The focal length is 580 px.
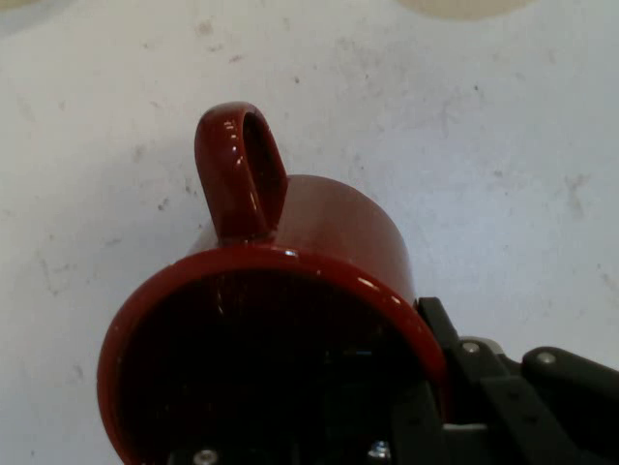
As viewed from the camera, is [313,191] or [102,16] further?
[102,16]

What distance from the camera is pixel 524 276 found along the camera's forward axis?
0.266m

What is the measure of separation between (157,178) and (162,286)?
18.2cm

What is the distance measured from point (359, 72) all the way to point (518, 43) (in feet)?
0.264

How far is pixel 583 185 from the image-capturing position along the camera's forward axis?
0.896 feet

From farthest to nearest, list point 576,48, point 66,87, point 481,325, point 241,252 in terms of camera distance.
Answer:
1. point 66,87
2. point 576,48
3. point 481,325
4. point 241,252

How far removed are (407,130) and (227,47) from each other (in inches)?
4.26

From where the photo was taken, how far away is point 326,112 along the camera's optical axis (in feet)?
0.986

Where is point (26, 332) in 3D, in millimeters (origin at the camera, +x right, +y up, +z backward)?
(-140, -50, -292)

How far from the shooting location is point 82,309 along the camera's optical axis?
29.1 cm

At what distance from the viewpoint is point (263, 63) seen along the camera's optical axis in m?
0.313

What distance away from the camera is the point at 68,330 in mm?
289

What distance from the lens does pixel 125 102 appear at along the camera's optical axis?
0.318m

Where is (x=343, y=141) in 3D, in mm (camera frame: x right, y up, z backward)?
(17, 46, -295)

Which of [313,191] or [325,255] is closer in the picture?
[325,255]

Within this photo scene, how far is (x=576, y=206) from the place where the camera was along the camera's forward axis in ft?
0.888

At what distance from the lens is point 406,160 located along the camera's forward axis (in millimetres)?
288

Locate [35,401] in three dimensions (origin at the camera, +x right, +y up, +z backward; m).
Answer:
(-0.131, -0.081, -0.283)

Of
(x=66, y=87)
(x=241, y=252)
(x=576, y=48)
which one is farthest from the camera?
(x=66, y=87)

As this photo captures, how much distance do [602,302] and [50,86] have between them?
30.2cm

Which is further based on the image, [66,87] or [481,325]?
[66,87]

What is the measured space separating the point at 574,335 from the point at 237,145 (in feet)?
0.622

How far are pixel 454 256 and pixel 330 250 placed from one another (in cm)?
15.3
